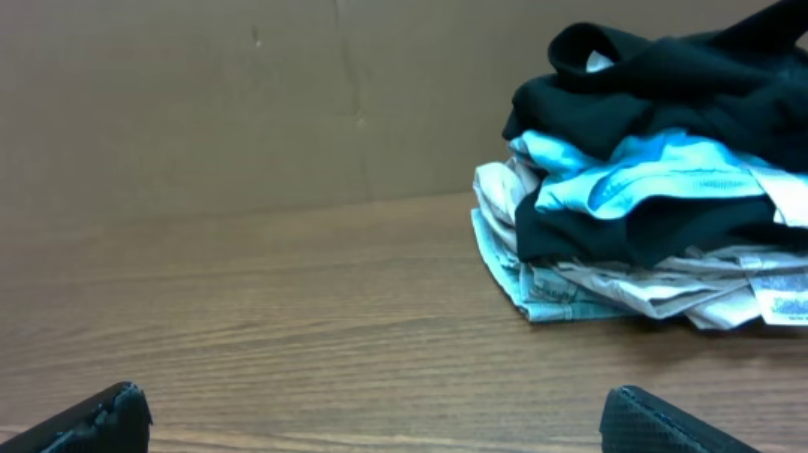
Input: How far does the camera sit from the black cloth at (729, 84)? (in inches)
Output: Roughly 11.8 in
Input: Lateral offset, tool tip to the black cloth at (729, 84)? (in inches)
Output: Right by 8.7 in
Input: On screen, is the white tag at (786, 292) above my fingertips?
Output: Yes
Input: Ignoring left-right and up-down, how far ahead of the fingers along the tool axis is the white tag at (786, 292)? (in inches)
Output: Roughly 7.4 in
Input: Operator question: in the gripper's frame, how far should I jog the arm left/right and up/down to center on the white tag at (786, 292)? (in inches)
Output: Right by 10.1 in, then down by 3.4 in
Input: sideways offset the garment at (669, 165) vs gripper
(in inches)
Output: Right by 7.2 in
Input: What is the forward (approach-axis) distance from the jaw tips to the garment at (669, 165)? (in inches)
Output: Roughly 8.8 in
